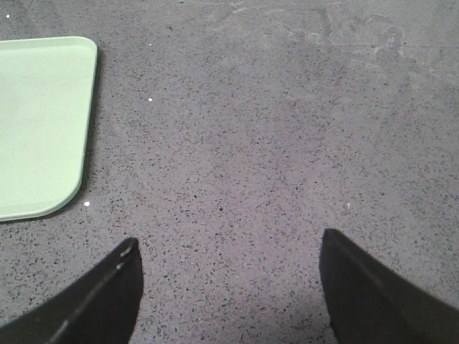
Q: Sideways and up-down adjustment to point the claw at the green tray located at (x=46, y=73), in centimetres? Just the number. Count right and up as positive.
A: (-22.2, +2.2)
Q: I'd like the distance from the camera to the green tray located at (x=46, y=73). I need it in centimetres. Just the number.
A: 42.8
